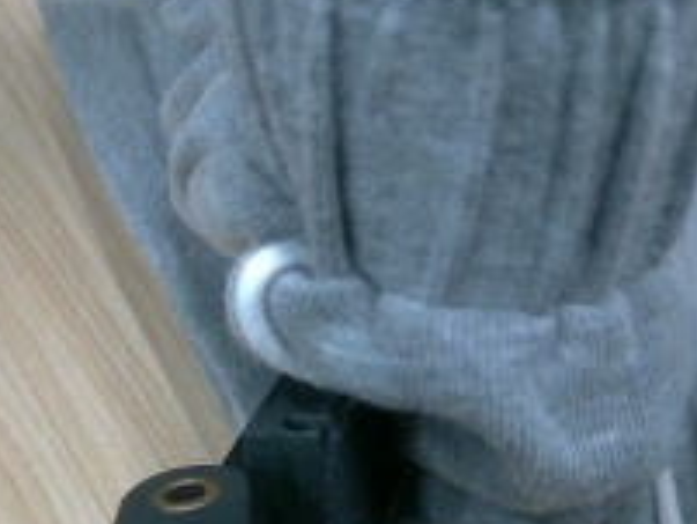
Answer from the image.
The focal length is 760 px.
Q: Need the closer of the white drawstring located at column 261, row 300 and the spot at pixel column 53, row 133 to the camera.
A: the white drawstring located at column 261, row 300
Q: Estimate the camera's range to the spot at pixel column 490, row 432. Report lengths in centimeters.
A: roughly 7.0 centimeters
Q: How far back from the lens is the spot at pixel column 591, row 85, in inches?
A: roughly 2.4 inches
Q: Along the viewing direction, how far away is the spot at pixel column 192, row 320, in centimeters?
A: roughly 15.8 centimeters
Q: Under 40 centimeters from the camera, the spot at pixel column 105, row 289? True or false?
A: true
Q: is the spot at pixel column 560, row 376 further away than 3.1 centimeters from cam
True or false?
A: true
